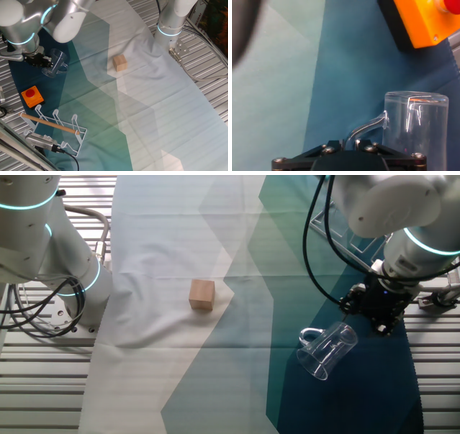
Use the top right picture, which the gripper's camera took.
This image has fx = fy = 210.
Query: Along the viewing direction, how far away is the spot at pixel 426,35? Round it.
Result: 9in.
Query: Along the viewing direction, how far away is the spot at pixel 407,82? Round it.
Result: 12in.
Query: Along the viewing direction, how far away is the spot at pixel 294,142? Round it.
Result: 10in.
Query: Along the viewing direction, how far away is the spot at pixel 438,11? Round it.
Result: 9in.
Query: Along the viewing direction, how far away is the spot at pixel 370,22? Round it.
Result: 11in.
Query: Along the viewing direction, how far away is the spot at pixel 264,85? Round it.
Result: 9in.
